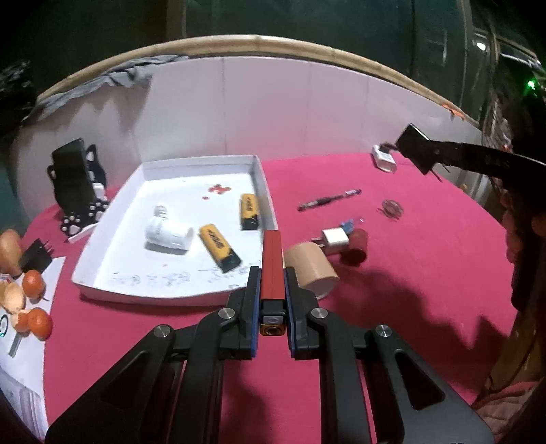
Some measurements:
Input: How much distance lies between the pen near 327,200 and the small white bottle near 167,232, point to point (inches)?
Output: 10.3
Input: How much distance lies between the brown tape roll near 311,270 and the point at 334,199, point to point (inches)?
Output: 8.2
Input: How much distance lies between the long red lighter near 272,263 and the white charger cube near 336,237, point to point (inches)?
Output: 6.5
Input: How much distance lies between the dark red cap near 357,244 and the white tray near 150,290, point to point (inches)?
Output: 10.1
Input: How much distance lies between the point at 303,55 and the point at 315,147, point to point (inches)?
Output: 9.7
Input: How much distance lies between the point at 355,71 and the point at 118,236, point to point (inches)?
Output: 25.3
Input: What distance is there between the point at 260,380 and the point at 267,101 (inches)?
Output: 18.7
